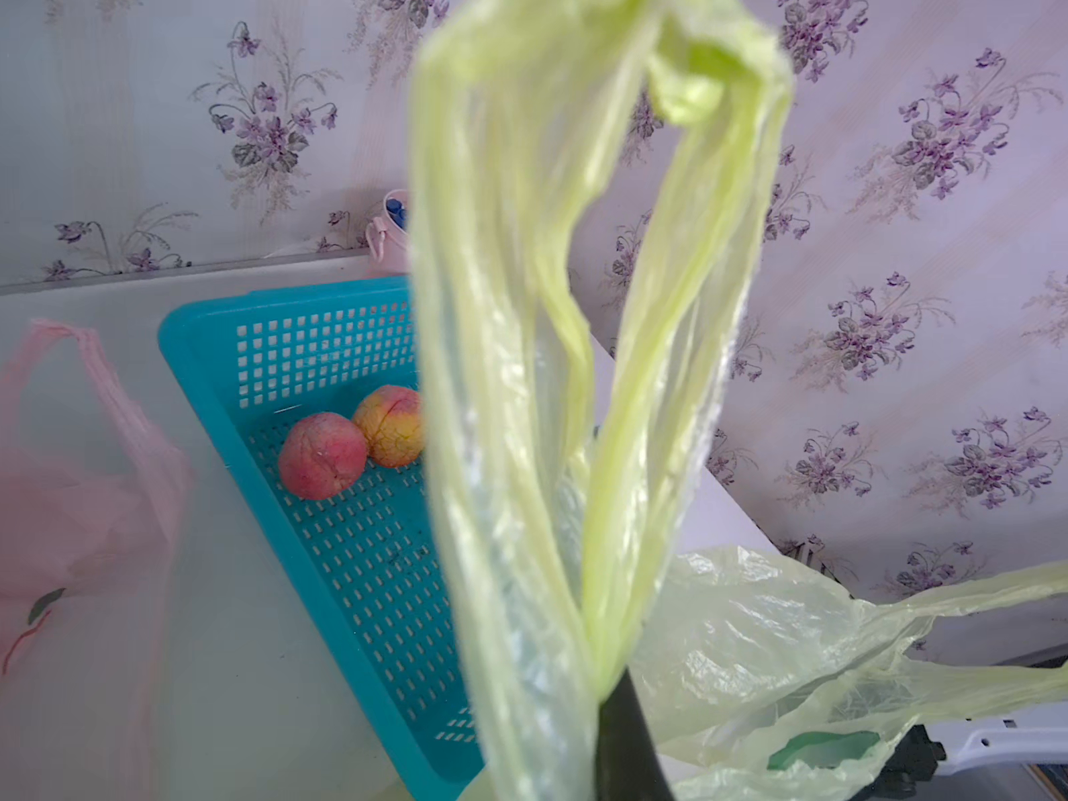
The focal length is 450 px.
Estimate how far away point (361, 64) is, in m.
0.454
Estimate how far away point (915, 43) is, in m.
0.528
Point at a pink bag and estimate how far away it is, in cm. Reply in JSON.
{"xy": [65, 536], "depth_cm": 27.3}
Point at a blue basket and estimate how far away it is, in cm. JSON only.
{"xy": [284, 354], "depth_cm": 37.7}
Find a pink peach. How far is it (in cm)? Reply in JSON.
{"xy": [325, 450], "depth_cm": 34.7}
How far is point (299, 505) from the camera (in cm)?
36.8
